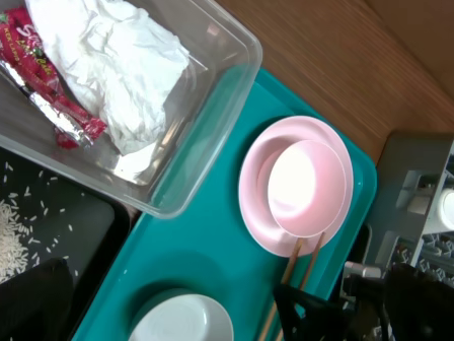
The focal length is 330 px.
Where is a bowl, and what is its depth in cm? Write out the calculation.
Pixel: (306, 184)
Endpoints: (307, 140), (307, 236)
Apparent size = 236 − 140 = 96 px
Actual size ≈ 13.1 cm
Depth = focal length × actual size / apparent size = 330 × 13.1 / 96 = 45.0 cm
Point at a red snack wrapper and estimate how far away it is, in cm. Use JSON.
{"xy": [7, 32], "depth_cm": 27.2}
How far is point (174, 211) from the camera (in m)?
0.272
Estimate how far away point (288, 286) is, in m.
0.415
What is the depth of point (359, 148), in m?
0.492
